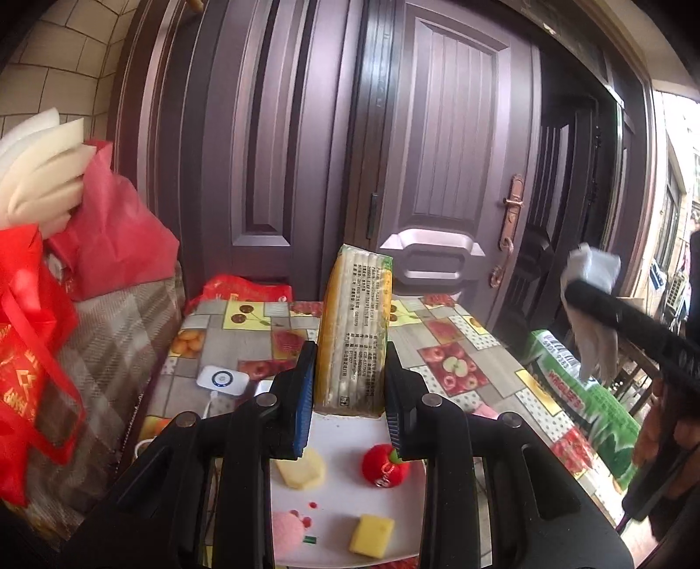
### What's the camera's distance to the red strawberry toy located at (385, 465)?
around 30.4cm

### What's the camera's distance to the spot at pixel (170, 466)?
around 4.6cm

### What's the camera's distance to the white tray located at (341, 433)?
around 39.7cm

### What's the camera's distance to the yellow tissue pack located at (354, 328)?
around 10.7cm

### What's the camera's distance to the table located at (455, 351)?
around 62.9cm

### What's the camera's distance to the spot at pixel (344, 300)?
around 11.1cm

